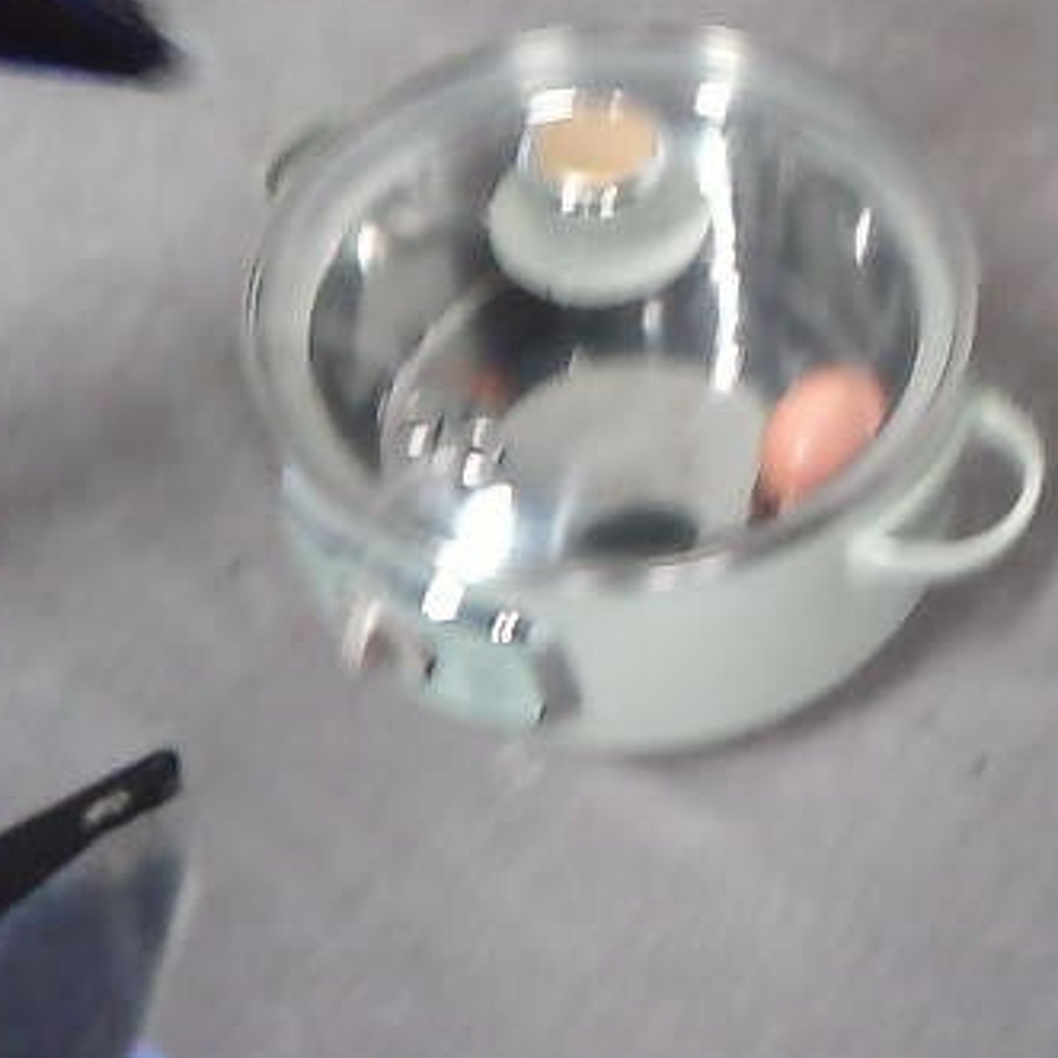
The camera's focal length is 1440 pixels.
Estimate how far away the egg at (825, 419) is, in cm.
52.2
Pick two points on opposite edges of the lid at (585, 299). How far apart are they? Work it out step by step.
Actual size ≈ 23.7 cm
Opposite edges: (251, 326), (971, 268)
Size in pixels = √((971 − 251)² + (326 − 268)²) = 722 px
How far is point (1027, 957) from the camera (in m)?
0.480
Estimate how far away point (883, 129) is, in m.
0.503
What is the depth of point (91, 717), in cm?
54.5
